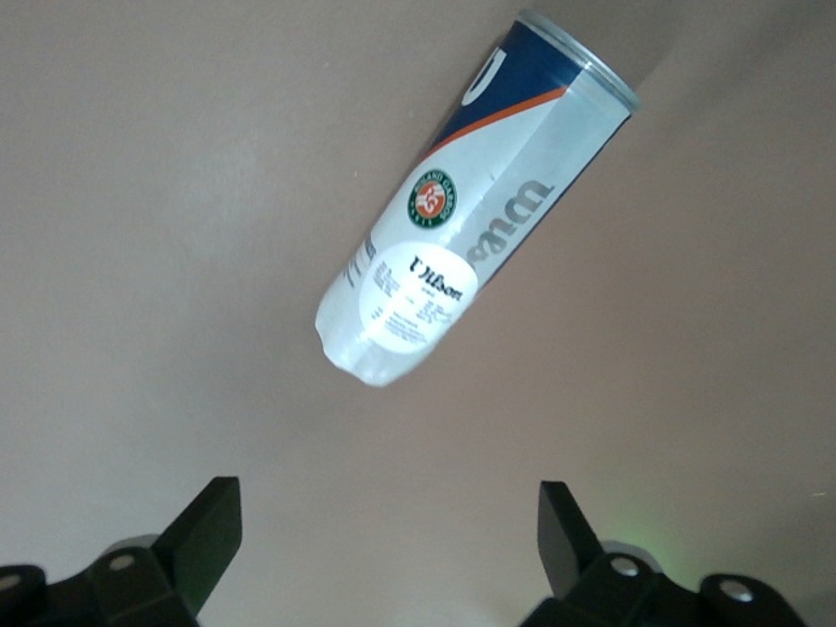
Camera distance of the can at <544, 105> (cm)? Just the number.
22.7
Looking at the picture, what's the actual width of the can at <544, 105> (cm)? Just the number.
6.7
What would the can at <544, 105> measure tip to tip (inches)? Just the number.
8.3
